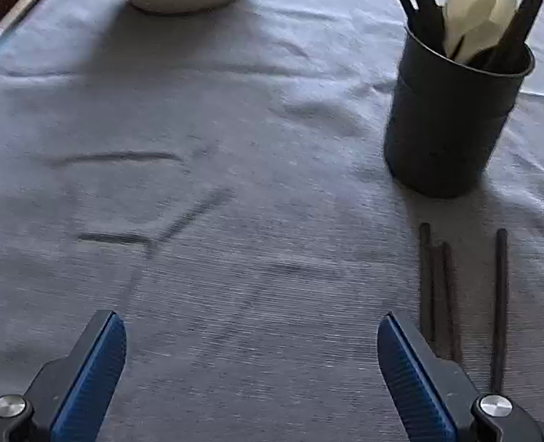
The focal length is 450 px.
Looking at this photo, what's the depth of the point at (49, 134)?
31.6 cm from the camera.
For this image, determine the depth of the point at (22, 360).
Somewhere near 20.9 cm.
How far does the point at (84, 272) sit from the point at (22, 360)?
6.4 cm
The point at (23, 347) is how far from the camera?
I'd say 21.3 cm.
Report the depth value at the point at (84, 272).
It's roughly 24.4 cm from the lens.
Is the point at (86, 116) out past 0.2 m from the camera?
yes
